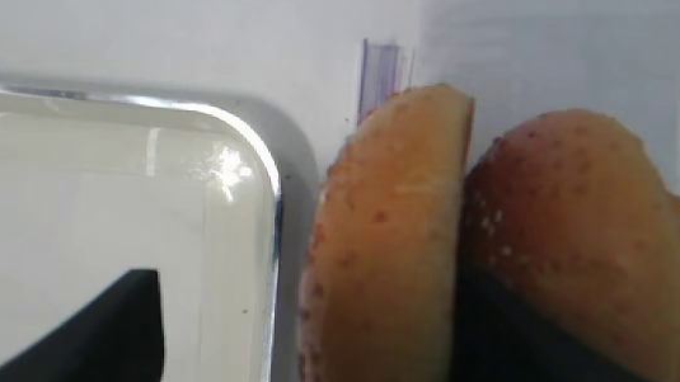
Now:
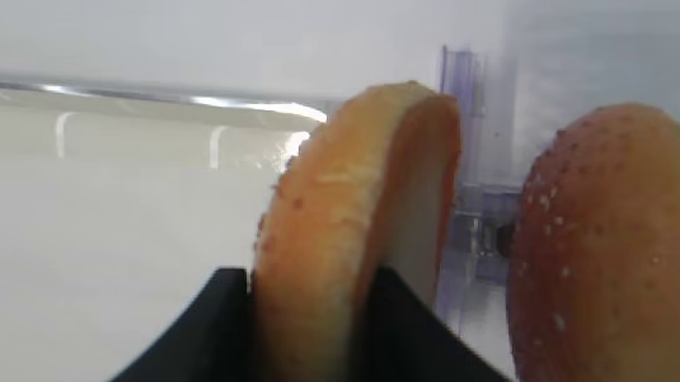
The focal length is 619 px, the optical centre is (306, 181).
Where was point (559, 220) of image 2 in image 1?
[506, 252]
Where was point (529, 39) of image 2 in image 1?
[461, 31]
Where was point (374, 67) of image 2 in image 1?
[288, 60]
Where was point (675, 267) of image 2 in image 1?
[648, 316]
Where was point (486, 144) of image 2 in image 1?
hidden
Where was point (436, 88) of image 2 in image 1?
[359, 85]
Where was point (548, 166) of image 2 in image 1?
[490, 184]
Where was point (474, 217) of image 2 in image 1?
hidden
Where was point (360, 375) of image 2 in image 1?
on the gripper
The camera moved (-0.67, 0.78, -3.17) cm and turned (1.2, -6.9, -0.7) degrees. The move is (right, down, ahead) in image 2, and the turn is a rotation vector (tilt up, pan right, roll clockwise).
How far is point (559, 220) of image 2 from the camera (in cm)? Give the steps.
Match in image 1: (506, 252)
Lens distortion: small
Corrected for the turn = (506, 252) rotated by (-1.2, 6.9, 0.7) degrees = (592, 272)
Parallax in y = 272 − 220 = 52 px
Pixels from centre = 272 − 181 = 91 px
Depth = (focal length × move down − pixels from centre × move ahead) / parallax = (619 × 0.78 − 91 × (-3.17)) / 52 = (482.82 − (-288.47)) / 52 = 771.29 / 52 = 14.8 cm
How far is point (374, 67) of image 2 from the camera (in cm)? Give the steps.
Match in image 1: (288, 60)
Lens distortion: small
Corrected for the turn = (288, 60) rotated by (-1.2, 6.9, 0.7) degrees = (364, 73)
Parallax in x = 364 − 374 = -10 px
Pixels from centre = 364 − 306 = 58 px
Depth = (focal length × move right − pixels from centre × move ahead) / parallax = (619 × (-0.67) − 58 × (-3.17)) / (-10) = (-414.73 − (-183.86)) / (-10) = -230.87 / (-10) = 23.1 cm
